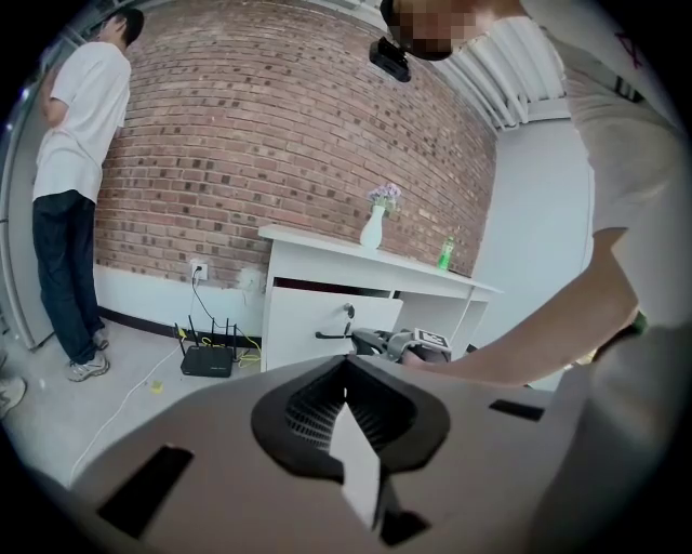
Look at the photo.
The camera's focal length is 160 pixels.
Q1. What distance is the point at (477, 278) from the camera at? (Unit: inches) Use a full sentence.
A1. The point at (477, 278) lies at roughly 57.8 inches from the camera.

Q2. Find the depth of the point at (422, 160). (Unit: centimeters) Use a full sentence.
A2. Seen from the camera, the point at (422, 160) lies at a depth of 93.1 centimeters.

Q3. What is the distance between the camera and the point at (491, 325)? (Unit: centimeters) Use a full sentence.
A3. The range from the camera to the point at (491, 325) is 125.6 centimeters.

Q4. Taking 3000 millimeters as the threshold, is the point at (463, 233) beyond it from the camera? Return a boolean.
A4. False

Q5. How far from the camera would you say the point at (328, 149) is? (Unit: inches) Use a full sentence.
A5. The depth of the point at (328, 149) is 28.8 inches.

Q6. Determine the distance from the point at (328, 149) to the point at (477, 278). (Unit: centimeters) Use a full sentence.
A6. The segment joining the point at (328, 149) and the point at (477, 278) has a length of 181.5 centimeters.

